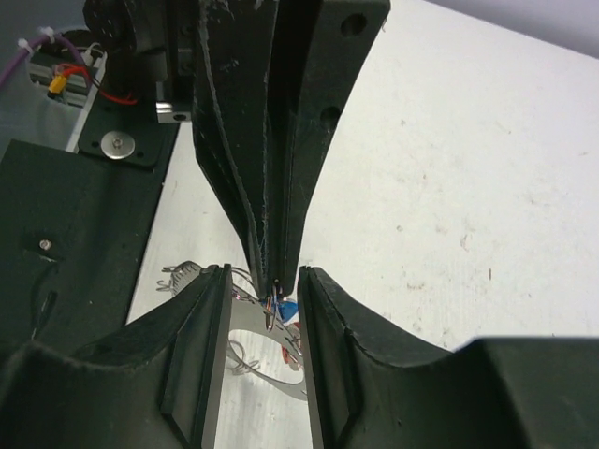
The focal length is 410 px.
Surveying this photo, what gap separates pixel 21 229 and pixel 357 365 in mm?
334

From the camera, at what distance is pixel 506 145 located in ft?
1.71

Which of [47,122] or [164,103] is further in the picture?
[47,122]

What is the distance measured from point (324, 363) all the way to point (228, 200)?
9.6cm

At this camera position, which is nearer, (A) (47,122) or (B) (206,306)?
(B) (206,306)

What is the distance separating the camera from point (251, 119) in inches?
5.25

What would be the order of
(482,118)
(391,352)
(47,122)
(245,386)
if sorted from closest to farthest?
(391,352) → (245,386) → (47,122) → (482,118)

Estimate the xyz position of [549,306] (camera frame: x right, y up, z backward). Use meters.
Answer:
(0.267, -0.088, -0.450)

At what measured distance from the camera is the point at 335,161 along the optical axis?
1.419ft

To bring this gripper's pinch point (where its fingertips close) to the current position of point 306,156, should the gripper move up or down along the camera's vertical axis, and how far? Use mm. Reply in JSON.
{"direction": "up", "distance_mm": 42}

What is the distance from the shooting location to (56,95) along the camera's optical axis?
14.12 inches

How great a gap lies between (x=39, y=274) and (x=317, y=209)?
24.9cm

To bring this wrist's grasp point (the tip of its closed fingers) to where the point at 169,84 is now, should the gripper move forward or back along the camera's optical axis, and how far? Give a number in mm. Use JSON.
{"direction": "forward", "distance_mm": 26}

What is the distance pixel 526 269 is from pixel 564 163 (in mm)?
179

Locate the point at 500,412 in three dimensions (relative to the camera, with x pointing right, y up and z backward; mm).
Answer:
(17, -16, -35)

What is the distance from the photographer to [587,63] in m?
0.64

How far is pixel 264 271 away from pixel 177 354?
8.7cm

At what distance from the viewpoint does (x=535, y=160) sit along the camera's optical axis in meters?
0.53

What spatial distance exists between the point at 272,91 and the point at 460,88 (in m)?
0.47

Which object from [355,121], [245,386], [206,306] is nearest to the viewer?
[206,306]

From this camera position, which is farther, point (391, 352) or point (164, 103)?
point (164, 103)

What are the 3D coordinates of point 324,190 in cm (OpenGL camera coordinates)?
(2.5, 3.5, -41.5)

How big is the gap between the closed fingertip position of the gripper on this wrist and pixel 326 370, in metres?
0.05

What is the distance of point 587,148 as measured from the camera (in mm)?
566

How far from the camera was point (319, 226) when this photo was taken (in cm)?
39.8

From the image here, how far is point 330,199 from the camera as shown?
41.3cm

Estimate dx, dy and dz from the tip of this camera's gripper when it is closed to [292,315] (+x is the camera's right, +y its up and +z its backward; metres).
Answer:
(0.010, -0.021, -0.027)
